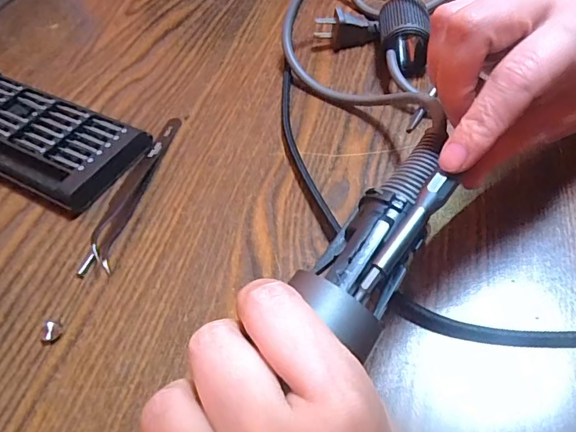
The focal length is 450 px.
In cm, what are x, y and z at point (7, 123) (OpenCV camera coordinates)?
(-18.3, -6.4, 32.5)

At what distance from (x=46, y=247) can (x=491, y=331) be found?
23.9 cm

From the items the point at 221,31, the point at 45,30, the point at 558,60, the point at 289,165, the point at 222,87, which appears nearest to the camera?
the point at 558,60

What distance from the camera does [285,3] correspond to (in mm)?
391

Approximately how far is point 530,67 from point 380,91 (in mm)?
169

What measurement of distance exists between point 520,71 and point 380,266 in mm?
83

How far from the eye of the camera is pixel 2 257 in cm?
27.6

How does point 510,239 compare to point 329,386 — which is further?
point 510,239

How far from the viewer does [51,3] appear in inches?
17.66

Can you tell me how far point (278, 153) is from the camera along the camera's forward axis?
0.289 metres

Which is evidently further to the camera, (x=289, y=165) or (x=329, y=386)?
(x=289, y=165)

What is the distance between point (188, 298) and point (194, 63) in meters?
0.203

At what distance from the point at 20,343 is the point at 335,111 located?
0.703 feet

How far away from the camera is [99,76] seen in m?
0.365

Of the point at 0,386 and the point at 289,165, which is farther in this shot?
the point at 289,165

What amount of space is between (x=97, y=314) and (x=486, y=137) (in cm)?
20.3

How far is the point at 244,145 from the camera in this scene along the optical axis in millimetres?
300

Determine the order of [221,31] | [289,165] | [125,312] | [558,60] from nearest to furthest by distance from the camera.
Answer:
[558,60], [125,312], [289,165], [221,31]

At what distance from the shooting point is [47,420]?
0.220m

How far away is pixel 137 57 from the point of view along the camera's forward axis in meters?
0.373

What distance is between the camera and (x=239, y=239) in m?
0.257

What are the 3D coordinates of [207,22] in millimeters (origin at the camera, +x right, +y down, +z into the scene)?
(-68, -169, 387)

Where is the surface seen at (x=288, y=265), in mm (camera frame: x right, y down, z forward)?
(2, 24, 242)
